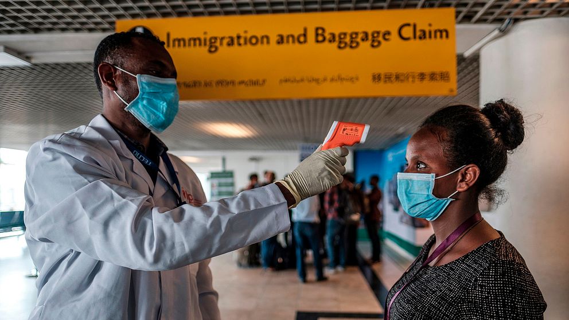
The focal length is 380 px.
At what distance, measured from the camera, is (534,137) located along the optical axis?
2.41 m

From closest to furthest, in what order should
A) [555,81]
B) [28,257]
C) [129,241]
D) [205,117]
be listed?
[129,241]
[28,257]
[555,81]
[205,117]

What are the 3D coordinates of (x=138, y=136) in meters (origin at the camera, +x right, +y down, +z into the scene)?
(-0.62, -0.10, 1.65)

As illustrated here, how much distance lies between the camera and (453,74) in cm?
231

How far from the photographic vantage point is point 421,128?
1616mm

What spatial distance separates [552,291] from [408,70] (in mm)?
1616

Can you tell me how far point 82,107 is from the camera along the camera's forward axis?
9.60 feet

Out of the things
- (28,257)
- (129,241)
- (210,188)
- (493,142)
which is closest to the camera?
(129,241)

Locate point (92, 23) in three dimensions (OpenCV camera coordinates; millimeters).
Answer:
(-1320, -941, 2646)

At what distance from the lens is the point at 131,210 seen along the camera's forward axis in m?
1.06

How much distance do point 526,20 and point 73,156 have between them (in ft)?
9.03

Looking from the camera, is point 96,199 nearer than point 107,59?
Yes

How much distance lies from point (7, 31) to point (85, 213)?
238cm

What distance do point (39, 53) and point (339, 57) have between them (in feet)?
7.26

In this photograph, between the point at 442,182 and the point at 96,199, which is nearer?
the point at 96,199

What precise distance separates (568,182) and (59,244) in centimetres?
269

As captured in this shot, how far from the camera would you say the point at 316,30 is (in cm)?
239

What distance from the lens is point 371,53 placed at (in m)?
2.37

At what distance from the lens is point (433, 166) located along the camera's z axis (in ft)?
4.95

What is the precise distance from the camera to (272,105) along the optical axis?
251 inches

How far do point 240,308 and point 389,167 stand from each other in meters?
7.75

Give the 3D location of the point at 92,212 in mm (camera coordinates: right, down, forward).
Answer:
(-534, 146, 1070)

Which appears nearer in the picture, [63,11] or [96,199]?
[96,199]
